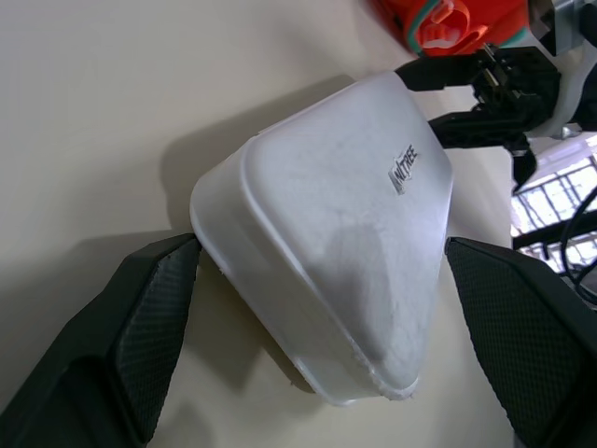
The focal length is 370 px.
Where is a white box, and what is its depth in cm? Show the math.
Position in the image: (326, 233)
Endpoints: (279, 123), (421, 365)
Size in pixels = sqrt((421 - 279)^2 + (365 - 123)^2) = 281 px
Actual size: about 7.8 cm
Depth = focal length * actual size / size in pixels = 370 * 7.8 / 281 = 10.3 cm
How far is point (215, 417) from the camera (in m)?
0.09
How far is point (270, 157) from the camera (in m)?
0.09
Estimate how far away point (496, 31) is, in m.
0.33
